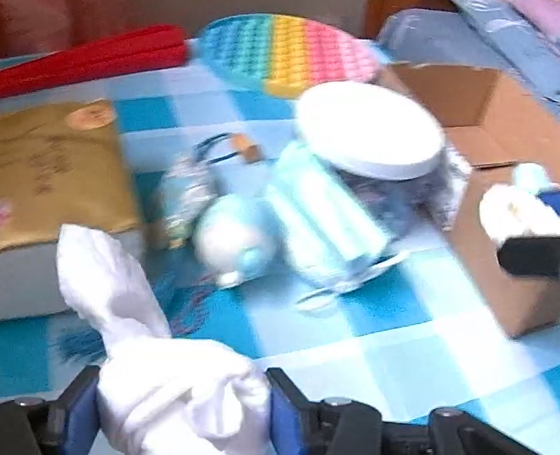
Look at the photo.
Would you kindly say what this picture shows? It shows assorted household items on a blue and white checked tablecloth, with a gripper around a white cloth in the foreground.
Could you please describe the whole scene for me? A table with a blue and white checked cloth holds a mix of small items, including a gold-topped pack, a long red object, a rainbow-striped mat and an open brown cardboard box. Near the middle are a white round object, a light blue item that looks like a face mask, and some small blue and white things. A bunched white cloth is between the dark gripper jaws at the bottom.
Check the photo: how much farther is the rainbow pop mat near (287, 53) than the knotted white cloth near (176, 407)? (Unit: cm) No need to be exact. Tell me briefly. Roughly 42cm.
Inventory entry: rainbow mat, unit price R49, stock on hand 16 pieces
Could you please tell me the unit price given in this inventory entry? R49 per unit
